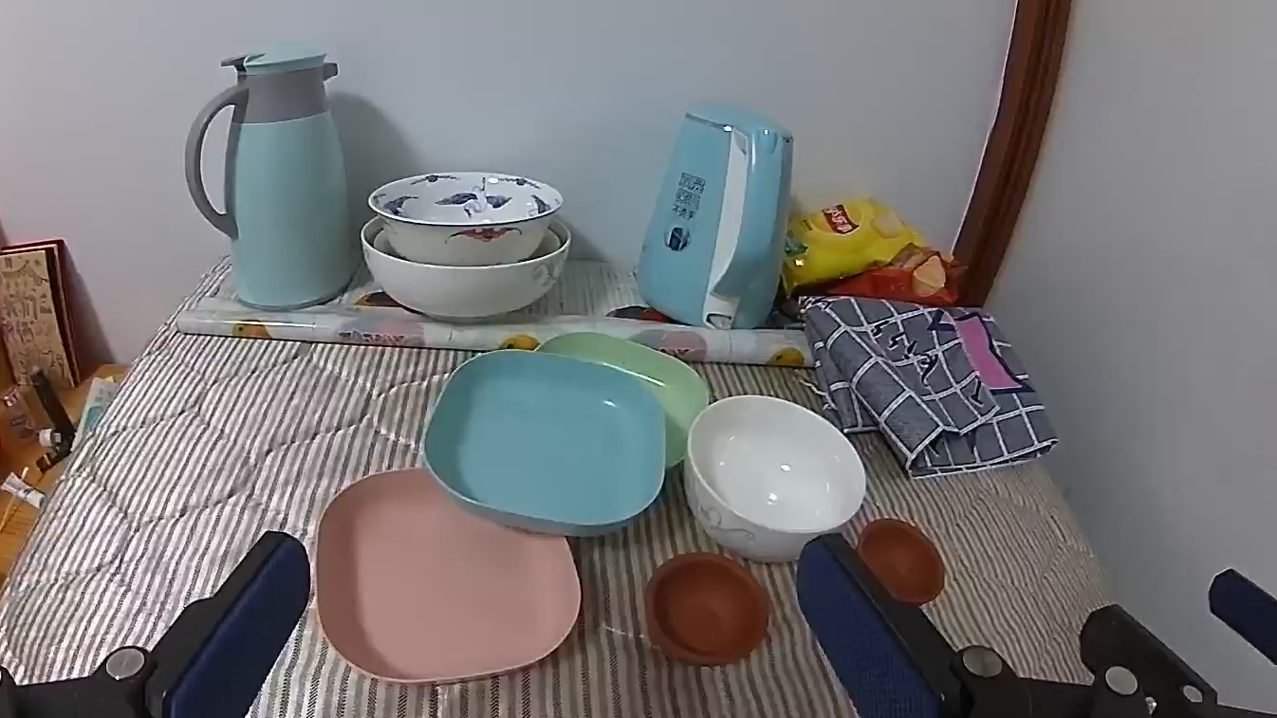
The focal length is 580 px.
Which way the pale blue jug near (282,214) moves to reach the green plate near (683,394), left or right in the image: right.
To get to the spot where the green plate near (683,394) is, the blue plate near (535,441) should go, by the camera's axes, 114 mm right, 27 mm up and 81 mm forward.
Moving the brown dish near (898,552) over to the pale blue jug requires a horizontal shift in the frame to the left.
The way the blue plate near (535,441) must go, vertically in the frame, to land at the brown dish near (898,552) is down.
